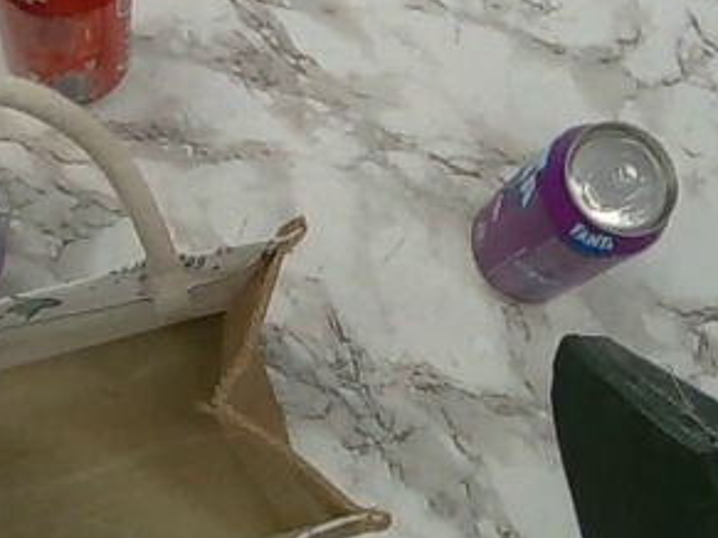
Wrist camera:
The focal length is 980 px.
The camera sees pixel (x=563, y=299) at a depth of 0.542 m.
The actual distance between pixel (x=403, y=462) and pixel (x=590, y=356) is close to 0.373 m.
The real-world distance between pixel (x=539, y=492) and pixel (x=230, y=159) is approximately 0.237 m.
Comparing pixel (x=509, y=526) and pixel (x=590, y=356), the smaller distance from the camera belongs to pixel (x=590, y=356).
